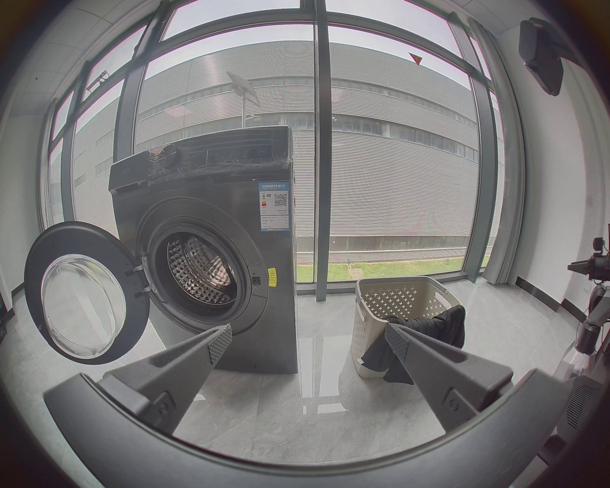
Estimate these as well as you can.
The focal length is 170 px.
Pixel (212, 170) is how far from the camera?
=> ~314 millimetres
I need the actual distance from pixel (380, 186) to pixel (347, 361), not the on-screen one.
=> ~1004 millimetres
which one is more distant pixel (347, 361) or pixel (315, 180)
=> pixel (315, 180)
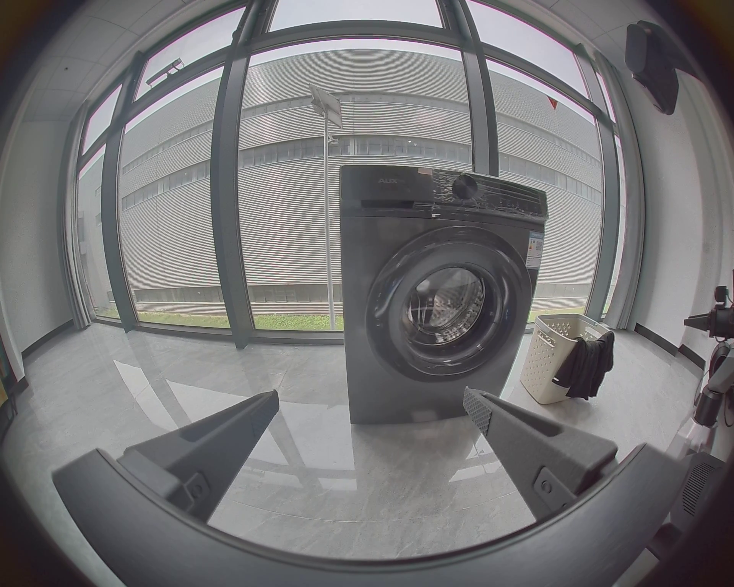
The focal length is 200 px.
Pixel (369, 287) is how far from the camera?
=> ~485 millimetres
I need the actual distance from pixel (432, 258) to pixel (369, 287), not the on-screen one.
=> ~165 millimetres
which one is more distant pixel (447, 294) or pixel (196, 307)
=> pixel (196, 307)
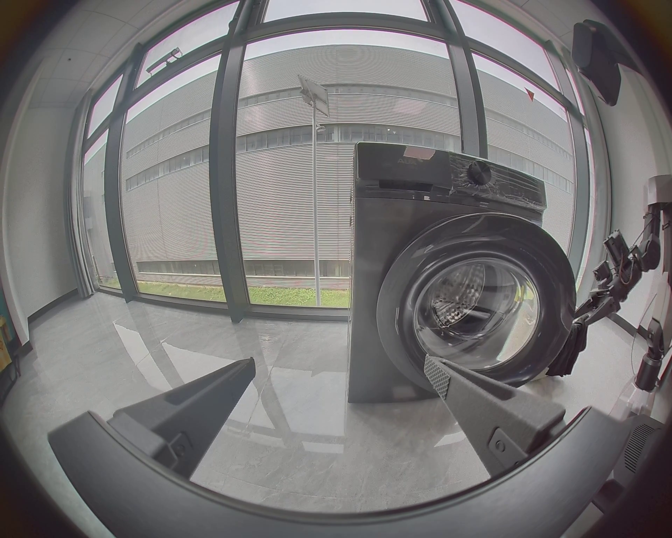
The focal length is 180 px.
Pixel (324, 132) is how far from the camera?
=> ~871 millimetres
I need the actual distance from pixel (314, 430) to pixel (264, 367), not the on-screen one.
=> ~390 millimetres
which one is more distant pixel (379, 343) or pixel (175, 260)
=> pixel (175, 260)
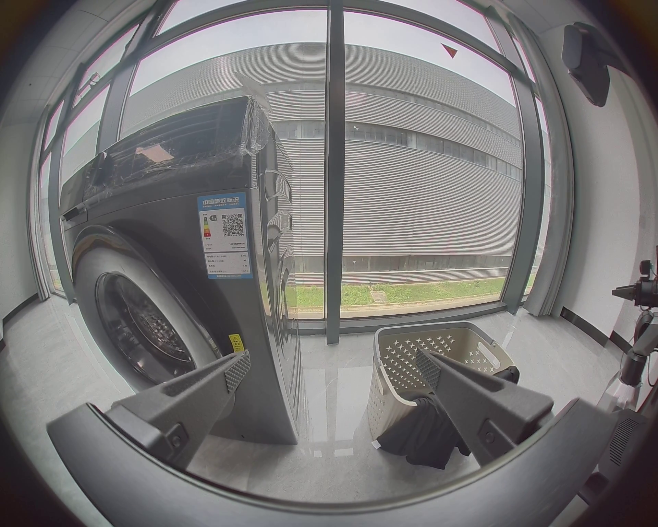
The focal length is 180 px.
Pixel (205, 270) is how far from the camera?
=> ~211 millimetres
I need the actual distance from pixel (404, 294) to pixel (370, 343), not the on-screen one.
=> ~353 millimetres
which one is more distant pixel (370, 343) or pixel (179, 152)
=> pixel (370, 343)
